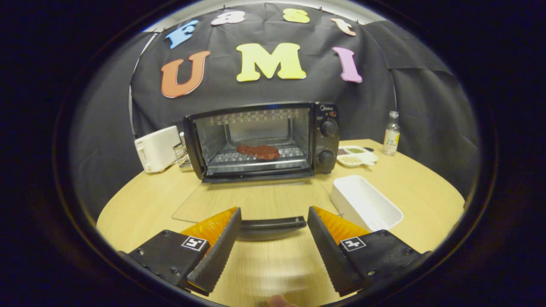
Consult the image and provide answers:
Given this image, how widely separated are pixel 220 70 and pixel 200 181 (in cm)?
59.6

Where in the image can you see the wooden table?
[140, 204]

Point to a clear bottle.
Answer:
(391,134)

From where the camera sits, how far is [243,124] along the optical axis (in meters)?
0.476

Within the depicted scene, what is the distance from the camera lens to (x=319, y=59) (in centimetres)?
53.3

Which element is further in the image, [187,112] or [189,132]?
[187,112]

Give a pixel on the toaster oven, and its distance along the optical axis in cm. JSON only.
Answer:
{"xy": [262, 140], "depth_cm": 49.0}

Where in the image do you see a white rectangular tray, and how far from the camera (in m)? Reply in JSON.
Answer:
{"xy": [367, 202], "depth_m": 0.213}

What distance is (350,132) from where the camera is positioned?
0.706m

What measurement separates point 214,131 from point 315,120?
0.272m

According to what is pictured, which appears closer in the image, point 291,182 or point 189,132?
point 189,132

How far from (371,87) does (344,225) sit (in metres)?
0.940

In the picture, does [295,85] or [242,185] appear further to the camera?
[295,85]

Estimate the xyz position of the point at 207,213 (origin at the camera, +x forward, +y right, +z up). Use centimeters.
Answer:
(22.5, -13.1, -12.0)

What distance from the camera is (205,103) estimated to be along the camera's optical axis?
0.557 m

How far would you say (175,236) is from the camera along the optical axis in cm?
6.3

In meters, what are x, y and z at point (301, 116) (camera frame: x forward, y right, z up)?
(0.324, 0.062, 0.120)

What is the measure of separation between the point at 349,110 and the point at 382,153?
353 millimetres

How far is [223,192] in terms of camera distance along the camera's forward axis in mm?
289

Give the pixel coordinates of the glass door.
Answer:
(256, 200)

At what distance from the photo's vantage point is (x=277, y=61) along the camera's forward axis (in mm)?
528

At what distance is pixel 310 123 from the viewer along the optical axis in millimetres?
276

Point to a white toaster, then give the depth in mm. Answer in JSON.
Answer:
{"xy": [157, 148], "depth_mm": 370}
